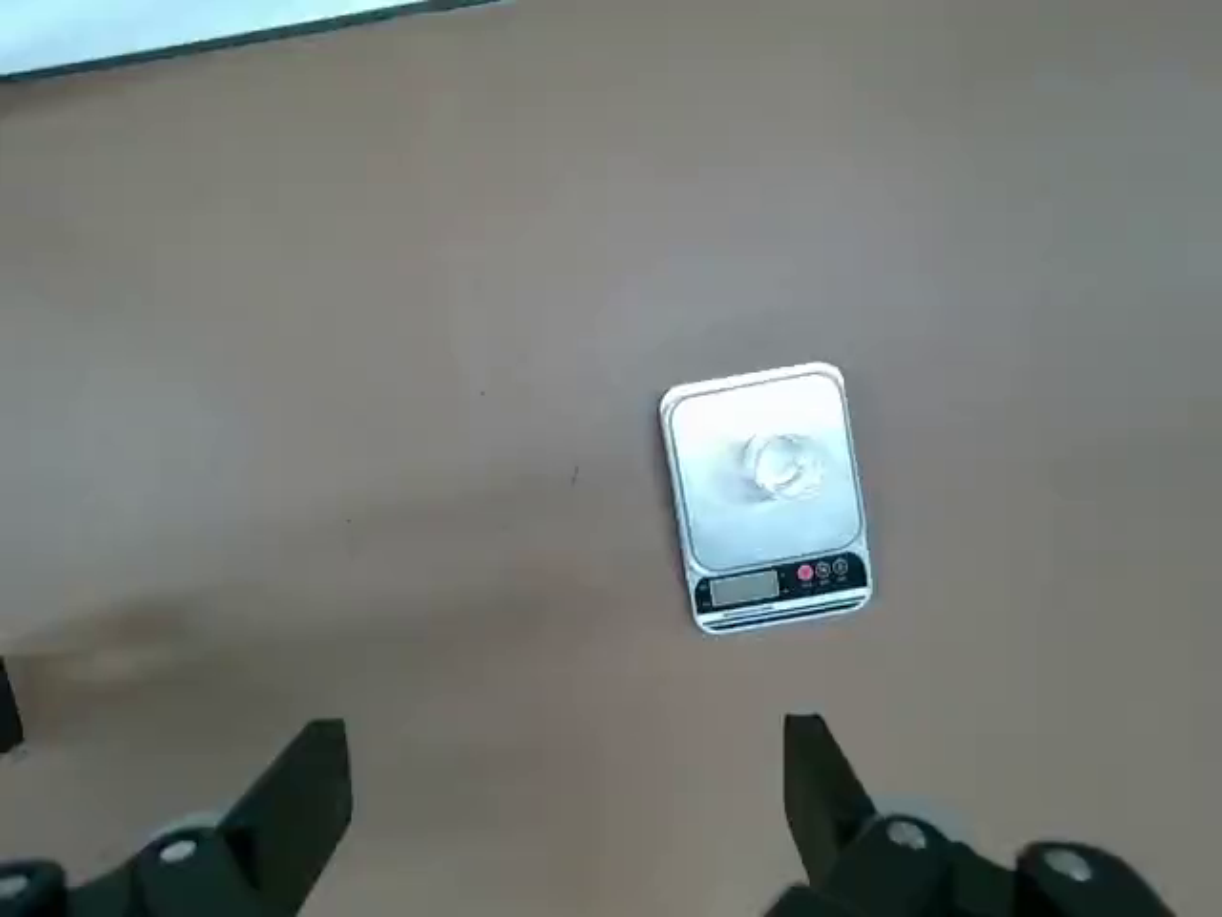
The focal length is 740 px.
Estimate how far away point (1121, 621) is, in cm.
61.5
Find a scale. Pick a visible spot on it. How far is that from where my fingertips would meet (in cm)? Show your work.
Where the fingertips would meet: pixel (572, 721), depth ~ 15.6 cm
Scale: pixel (766, 486), depth ~ 57.0 cm
Forward = object depth - fingertip depth = 57.0 - 15.6 = 41.4 cm
Right of the fingertips ~ 12.7 cm
Down from the fingertips ~ -3.6 cm
Straight-line distance = sqrt(forward**2 + right**2 + down**2) = sqrt(41.4**2 + 12.7**2 + (-3.6)**2) = 43.5 cm
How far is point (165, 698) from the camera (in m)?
0.62
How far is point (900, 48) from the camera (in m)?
0.58
